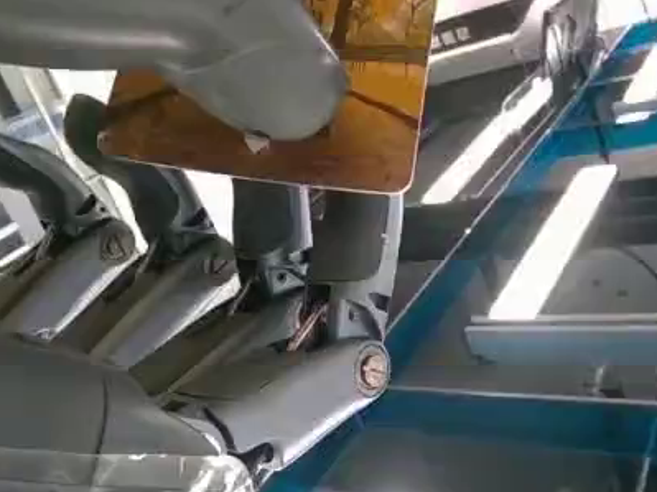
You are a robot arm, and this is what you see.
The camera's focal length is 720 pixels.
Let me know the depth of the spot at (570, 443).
233 cm or so.
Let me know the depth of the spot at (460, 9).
761 cm or so.
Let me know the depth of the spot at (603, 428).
226 cm or so.
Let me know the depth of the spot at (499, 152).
492 cm or so.
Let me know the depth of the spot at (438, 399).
248 cm or so.
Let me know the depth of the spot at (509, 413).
238 cm or so.
